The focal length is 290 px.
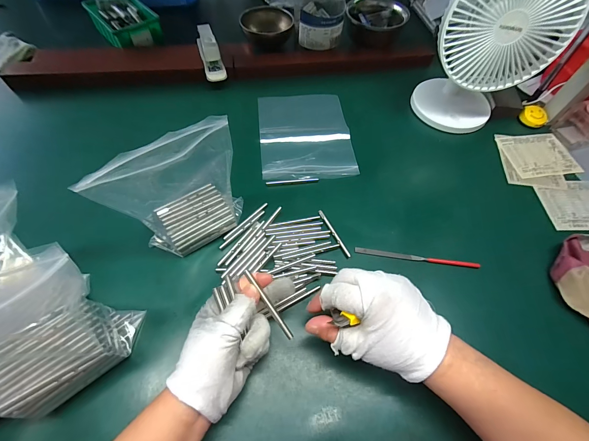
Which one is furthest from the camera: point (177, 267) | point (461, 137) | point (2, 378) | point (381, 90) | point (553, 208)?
point (381, 90)

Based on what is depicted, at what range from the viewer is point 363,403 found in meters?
0.30

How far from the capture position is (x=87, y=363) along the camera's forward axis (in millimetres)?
262

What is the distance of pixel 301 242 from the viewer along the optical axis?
0.38 m

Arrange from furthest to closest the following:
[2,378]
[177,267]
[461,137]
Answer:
[461,137] → [177,267] → [2,378]

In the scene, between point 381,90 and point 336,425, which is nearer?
point 336,425

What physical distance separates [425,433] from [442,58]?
0.47m

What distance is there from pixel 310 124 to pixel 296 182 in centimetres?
13.0

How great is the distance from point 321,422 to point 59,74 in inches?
27.16

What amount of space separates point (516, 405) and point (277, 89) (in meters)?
0.55

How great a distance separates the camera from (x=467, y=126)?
0.50 meters

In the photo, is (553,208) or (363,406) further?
(553,208)

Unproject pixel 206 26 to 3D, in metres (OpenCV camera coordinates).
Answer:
(-0.160, -0.352, 0.532)

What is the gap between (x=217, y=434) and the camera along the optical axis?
28.0 centimetres

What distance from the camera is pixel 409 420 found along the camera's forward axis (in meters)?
0.29

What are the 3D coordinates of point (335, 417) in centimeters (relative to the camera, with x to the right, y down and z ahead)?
(4.0, 19.5, 28.9)

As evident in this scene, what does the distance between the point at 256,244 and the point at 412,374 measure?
0.22 m

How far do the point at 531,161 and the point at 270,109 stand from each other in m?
0.45

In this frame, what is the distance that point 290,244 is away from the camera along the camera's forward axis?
14.99 inches

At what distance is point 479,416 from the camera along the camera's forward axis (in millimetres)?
246

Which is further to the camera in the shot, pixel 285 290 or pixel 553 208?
pixel 553 208

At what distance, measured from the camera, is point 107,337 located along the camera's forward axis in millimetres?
282

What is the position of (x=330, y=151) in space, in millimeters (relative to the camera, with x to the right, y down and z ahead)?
(58, -112, 475)
